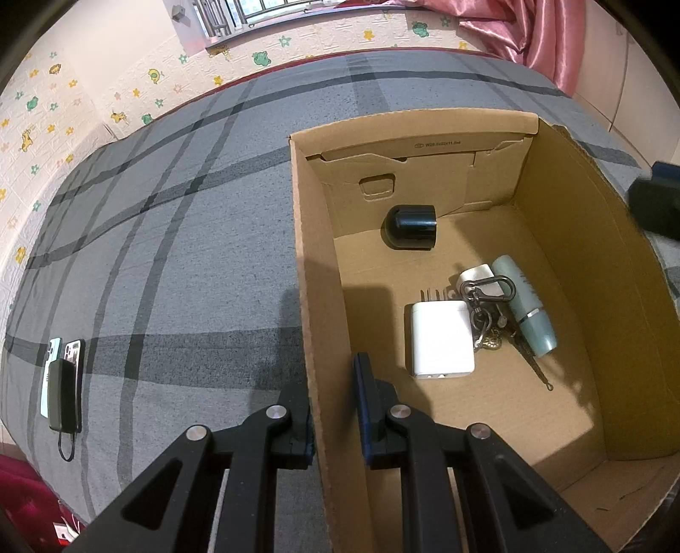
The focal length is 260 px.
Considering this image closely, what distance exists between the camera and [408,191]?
8.11 inches

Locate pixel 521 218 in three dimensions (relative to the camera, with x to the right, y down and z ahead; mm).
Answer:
(193, -79, 215)

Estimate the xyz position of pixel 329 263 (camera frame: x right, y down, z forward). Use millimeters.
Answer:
(-3, -17, 145)

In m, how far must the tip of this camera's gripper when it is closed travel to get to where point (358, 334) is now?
0.069

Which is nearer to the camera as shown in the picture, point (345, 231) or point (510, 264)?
point (510, 264)

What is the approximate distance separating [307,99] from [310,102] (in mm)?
21

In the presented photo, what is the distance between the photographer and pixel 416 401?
0.168m

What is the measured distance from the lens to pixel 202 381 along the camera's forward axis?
0.669 feet

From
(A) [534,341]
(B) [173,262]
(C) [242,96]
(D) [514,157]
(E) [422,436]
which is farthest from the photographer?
(C) [242,96]

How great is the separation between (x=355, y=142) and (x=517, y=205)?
187mm

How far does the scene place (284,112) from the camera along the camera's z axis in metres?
0.414

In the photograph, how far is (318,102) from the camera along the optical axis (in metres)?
0.409

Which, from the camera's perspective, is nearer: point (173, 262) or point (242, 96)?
point (173, 262)

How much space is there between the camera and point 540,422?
0.136 metres

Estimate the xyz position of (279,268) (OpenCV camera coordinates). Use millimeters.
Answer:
(-53, -25, 245)

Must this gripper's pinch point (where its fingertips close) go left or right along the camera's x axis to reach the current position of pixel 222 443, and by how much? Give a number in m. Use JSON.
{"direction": "left", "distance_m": 0.035}

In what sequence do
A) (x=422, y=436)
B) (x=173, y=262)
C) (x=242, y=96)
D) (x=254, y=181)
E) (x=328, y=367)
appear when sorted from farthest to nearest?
1. (x=242, y=96)
2. (x=254, y=181)
3. (x=173, y=262)
4. (x=328, y=367)
5. (x=422, y=436)

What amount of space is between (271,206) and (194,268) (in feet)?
0.377

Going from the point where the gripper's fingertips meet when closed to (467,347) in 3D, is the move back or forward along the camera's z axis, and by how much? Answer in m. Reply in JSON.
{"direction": "forward", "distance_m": 0.023}

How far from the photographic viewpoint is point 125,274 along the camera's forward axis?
29.5cm

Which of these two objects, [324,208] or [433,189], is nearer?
[324,208]

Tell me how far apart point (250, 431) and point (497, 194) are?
27.6cm

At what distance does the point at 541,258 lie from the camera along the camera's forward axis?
0.192m

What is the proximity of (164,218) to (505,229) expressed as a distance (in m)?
0.457

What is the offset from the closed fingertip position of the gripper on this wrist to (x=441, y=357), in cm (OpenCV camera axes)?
(6.7, 0.5, 2.4)

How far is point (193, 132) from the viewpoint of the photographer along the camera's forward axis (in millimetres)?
478

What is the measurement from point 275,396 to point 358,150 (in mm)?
194
